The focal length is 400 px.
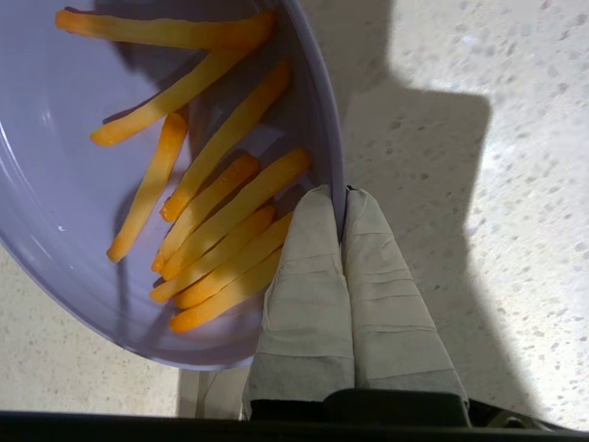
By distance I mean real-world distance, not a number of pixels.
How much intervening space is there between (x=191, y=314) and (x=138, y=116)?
3.61 inches

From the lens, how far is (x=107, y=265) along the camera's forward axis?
0.202 m

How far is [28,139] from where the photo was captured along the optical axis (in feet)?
0.642

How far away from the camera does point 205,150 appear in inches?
6.55

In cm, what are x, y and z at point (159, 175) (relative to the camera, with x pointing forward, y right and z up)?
(18.2, -6.2, 2.1)

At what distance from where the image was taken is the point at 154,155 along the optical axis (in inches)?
7.20

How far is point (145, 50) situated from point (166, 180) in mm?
56

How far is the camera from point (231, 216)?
6.43 inches

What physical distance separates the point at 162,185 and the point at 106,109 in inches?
1.74

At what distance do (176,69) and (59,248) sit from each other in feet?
0.361

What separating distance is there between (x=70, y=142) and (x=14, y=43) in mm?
47

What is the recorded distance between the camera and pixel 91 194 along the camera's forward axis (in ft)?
0.663

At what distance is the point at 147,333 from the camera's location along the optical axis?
18.9 centimetres

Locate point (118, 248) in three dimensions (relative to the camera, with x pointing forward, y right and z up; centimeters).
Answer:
(19.7, -8.7, -1.4)

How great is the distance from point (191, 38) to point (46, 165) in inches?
4.17

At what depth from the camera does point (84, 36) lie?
0.173 m

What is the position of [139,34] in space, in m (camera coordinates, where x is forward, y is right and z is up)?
(0.161, -0.063, 0.076)

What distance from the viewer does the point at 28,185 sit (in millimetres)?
199
